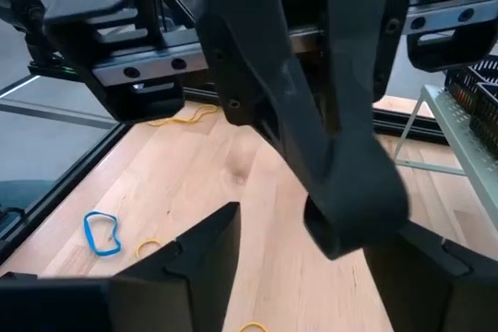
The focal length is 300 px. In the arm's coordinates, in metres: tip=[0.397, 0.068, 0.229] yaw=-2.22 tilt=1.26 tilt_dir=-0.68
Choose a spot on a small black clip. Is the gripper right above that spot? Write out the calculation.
Small black clip: pixel (352, 219)
Where the gripper would land: (304, 215)
Gap right in the image ~ 0.004 m
Gap up in the image ~ -0.027 m
Image right, in the arm's axes = (cos(yaw), sin(yaw)) = (cos(-2.22), sin(-2.22)) = (-0.605, -0.797)
Image up, in the arm's axes = (-sin(yaw), cos(yaw)) = (0.797, -0.605)
Move = gap right * image right + gap up * image up = 0.004 * (-0.605, -0.797) + (-0.027) * (0.797, -0.605) = (-0.024, 0.013) m
Goal = tip + move = (0.397, 0.068) + (-0.024, 0.013) = (0.373, 0.081) m
Distance to move = sqrt((-0.024)**2 + 0.013**2) = 0.027 m
Lined up (within 0.02 m)? 0.027 >= 0.02, so no
